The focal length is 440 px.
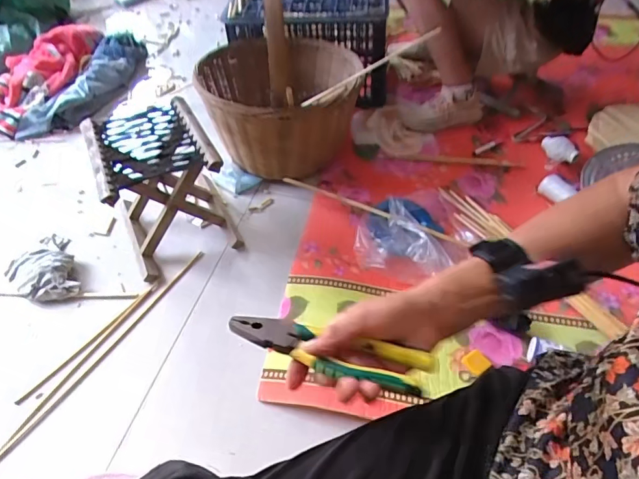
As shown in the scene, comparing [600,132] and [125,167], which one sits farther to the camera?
[600,132]

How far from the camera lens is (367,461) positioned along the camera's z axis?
12.91 inches

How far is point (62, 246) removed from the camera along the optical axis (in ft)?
3.165

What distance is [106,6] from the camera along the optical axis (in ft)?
5.745

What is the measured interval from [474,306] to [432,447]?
0.126 m

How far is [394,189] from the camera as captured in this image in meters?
1.138

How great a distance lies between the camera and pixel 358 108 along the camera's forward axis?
4.397ft

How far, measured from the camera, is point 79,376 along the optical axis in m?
0.815

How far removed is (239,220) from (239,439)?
19.42 inches

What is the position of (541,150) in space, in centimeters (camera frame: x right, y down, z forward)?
(65.8, -26.3, 129.1)

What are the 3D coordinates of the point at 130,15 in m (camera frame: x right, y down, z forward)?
(-0.730, -0.868, 1.684)

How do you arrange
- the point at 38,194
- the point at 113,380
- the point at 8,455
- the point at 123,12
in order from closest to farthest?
1. the point at 8,455
2. the point at 113,380
3. the point at 38,194
4. the point at 123,12

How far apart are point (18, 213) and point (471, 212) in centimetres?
109.8

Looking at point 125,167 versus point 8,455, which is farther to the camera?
point 125,167

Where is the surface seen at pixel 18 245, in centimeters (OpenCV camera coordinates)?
(-66.3, 1.4, 95.9)

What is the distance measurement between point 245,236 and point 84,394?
0.446m

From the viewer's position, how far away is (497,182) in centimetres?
115.8

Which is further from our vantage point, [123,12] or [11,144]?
[123,12]

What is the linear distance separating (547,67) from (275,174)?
0.985m

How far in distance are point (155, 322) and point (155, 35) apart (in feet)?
4.178

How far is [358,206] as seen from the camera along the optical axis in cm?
101.5

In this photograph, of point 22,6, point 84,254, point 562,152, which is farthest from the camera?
point 22,6

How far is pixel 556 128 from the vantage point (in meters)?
1.350
